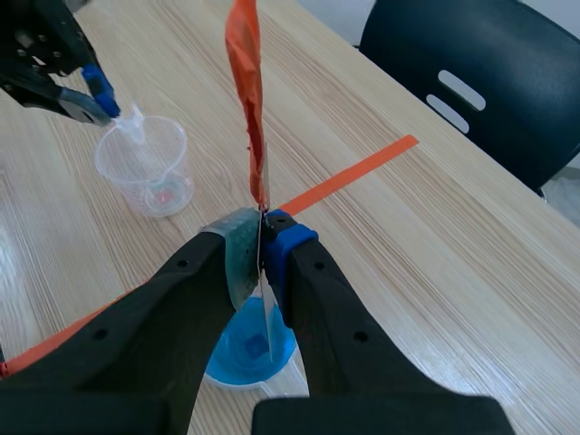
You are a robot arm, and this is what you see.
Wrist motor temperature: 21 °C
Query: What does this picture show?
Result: A robot gripper holds a thin object with an orange covering above a blue cup on a wooden table, while another gripper reaches over a clear cup.
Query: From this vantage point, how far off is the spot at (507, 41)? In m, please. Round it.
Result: 0.55 metres.
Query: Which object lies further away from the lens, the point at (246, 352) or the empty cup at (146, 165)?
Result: The empty cup.
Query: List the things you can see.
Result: Two grippers, blue cup, clear cup, orange-covered object, orange tape, table, black chair
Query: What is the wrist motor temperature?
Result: 21 °C
